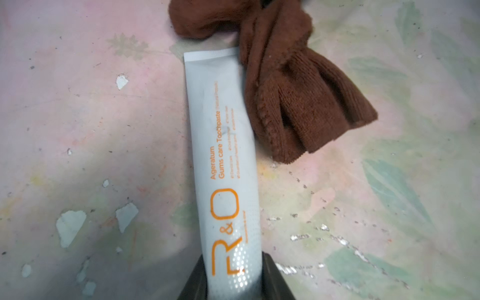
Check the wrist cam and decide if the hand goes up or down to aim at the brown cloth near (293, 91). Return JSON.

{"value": "up"}

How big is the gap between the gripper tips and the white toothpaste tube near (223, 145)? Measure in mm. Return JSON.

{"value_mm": 57}

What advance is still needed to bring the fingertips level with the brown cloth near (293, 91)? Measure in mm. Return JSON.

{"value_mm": 40}

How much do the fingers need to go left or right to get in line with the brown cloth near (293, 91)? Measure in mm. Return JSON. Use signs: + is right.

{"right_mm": 33}

